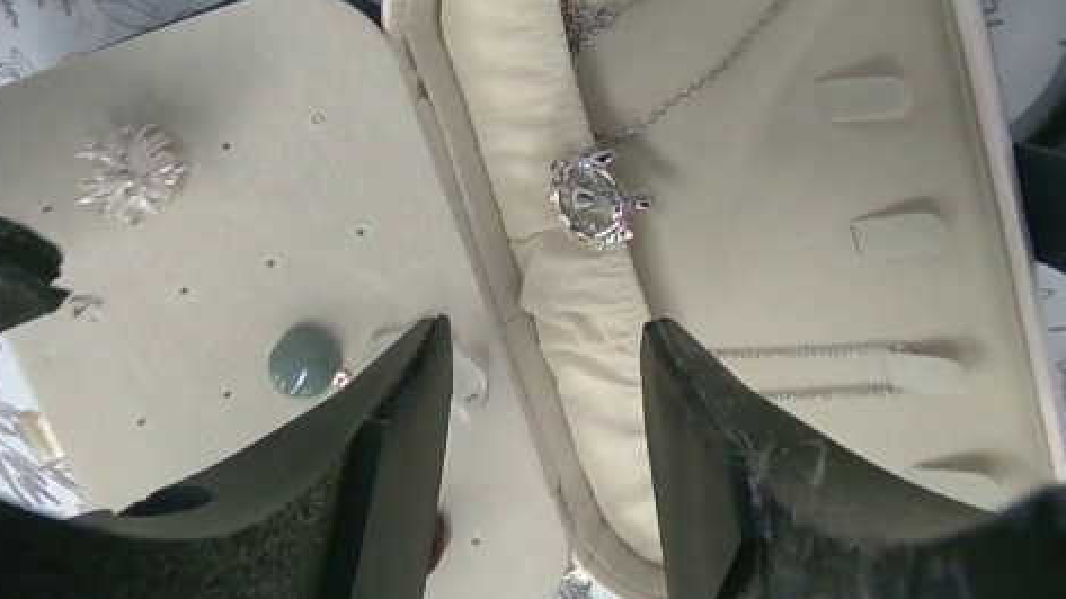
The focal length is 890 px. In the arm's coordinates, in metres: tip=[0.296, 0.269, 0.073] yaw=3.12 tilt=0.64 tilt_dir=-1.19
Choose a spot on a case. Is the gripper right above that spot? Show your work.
Case: at (837, 190)
Spot straight below the gripper: (600, 262)
Gap right in the picture ≈ 0.045 m
Gap up in the picture ≈ 0.021 m
Picture right, in the arm's axes = (cos(yaw), sin(yaw)) = (cos(3.12), sin(3.12)) = (-1.000, 0.022)
Picture up, in the arm's axes = (-sin(yaw), cos(yaw)) = (-0.022, -1.000)
Move = gap right · picture right + gap up · picture up = 0.045 · (-1.000, 0.022) + 0.021 · (-0.022, -1.000) = (-0.045, -0.020) m
Goal = tip + move = (0.296, 0.269) + (-0.045, -0.020) = (0.251, 0.249) m
Length of the move = √((-0.045)² + (-0.020)²) = 0.049 m
Lined up (within 0.02 m)? 0.049 ≥ 0.02, so no
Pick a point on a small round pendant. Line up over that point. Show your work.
Small round pendant: at (591, 197)
Spot straight below the gripper: (600, 262)
Gap right in the picture ≈ -0.002 m
Gap up in the picture ≈ 0.014 m
Picture right, in the arm's axes = (cos(yaw), sin(yaw)) = (cos(3.12), sin(3.12)) = (-1.000, 0.022)
Picture up, in the arm's axes = (-sin(yaw), cos(yaw)) = (-0.022, -1.000)
Move = gap right · picture right + gap up · picture up = -0.002 · (-1.000, 0.022) + 0.014 · (-0.022, -1.000) = (0.002, -0.014) m
Goal = tip + move = (0.296, 0.269) + (0.002, -0.014) = (0.298, 0.255) m
Length of the move = √(0.002² + (-0.014)²) = 0.014 m
Lined up before moving (within 0.02 m)? 0.014 < 0.02, so yes
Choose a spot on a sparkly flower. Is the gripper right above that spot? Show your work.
Sparkly flower: at (134, 174)
Spot straight below the gripper: (600, 262)
Gap right in the picture ≈ -0.092 m
Gap up in the picture ≈ 0.019 m
Picture right, in the arm's axes = (cos(yaw), sin(yaw)) = (cos(3.12), sin(3.12)) = (-1.000, 0.022)
Picture up, in the arm's axes = (-sin(yaw), cos(yaw)) = (-0.022, -1.000)
Move = gap right · picture right + gap up · picture up = -0.092 · (-1.000, 0.022) + 0.019 · (-0.022, -1.000) = (0.092, -0.021) m
Goal = tip + move = (0.296, 0.269) + (0.092, -0.021) = (0.388, 0.248) m
Length of the move = √(0.092² + (-0.021)²) = 0.094 m
Lined up (within 0.02 m)? 0.094 ≥ 0.02, so no
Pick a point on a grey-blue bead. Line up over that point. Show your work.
Grey-blue bead: at (305, 361)
Spot straight below the gripper: (600, 262)
Gap right in the picture ≈ -0.060 m
Gap up in the picture ≈ -0.021 m
Picture right, in the arm's axes = (cos(yaw), sin(yaw)) = (cos(3.12), sin(3.12)) = (-1.000, 0.022)
Picture up, in the arm's axes = (-sin(yaw), cos(yaw)) = (-0.022, -1.000)
Move = gap right · picture right + gap up · picture up = -0.060 · (-1.000, 0.022) + (-0.021) · (-0.022, -1.000) = (0.060, 0.020) m
Goal = tip + move = (0.296, 0.269) + (0.060, 0.020) = (0.356, 0.289) m
Length of the move = √(0.060² + 0.020²) = 0.063 m
Lined up before moving (within 0.02 m)? 0.063 ≥ 0.02, so no
